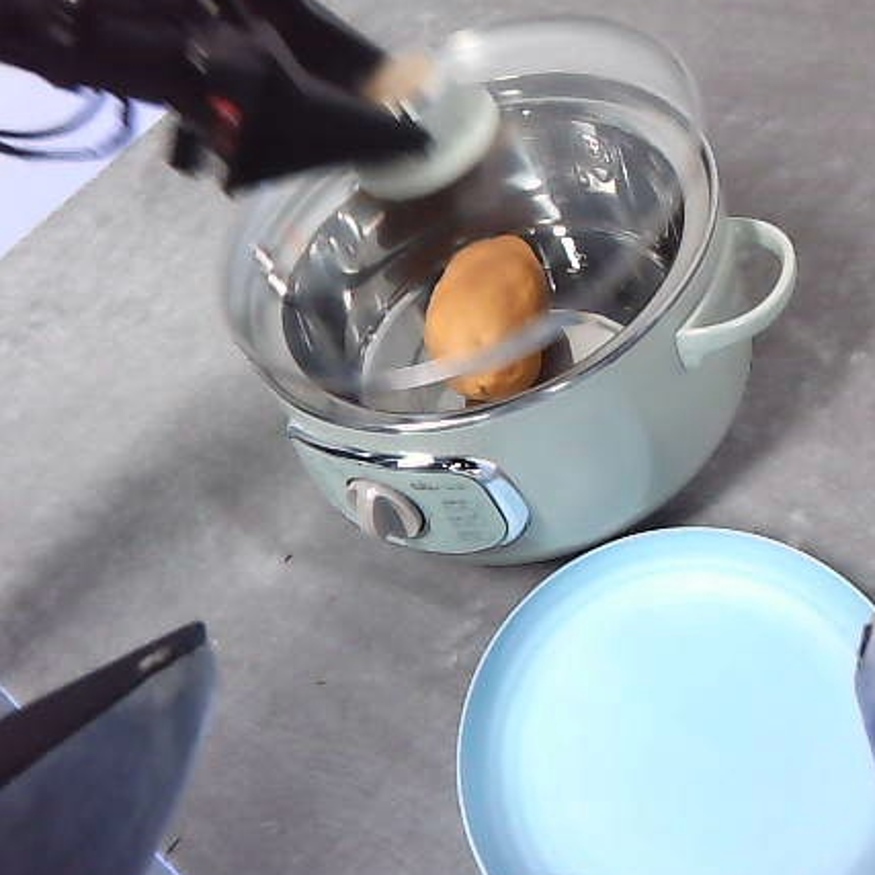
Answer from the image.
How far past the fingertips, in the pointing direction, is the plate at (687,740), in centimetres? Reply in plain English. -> Looking down the gripper's axis, the fingertips are behind the plate at (687,740) by 22.0 centimetres.
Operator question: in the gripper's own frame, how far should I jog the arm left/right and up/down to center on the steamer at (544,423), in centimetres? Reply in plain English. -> The alignment correction needed for the steamer at (544,423) in the end effector's frame is 0.3 centimetres right and 4.7 centimetres down.
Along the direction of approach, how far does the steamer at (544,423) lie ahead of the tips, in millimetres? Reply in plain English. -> Moving straight along its axis, the tool tip reaches the level of the steamer at (544,423) after 246 millimetres.
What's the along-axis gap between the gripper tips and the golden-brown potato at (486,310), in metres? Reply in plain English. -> The forward offset of the golden-brown potato at (486,310) from the gripper's fingertips along the gripper's pointing direction is 0.341 metres.
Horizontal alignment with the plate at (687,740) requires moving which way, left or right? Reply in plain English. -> Compared with the jaws, the plate at (687,740) is off to the right.
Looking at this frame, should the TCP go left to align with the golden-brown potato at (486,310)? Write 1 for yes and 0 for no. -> 1
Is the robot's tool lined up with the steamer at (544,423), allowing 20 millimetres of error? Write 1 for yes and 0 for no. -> 0
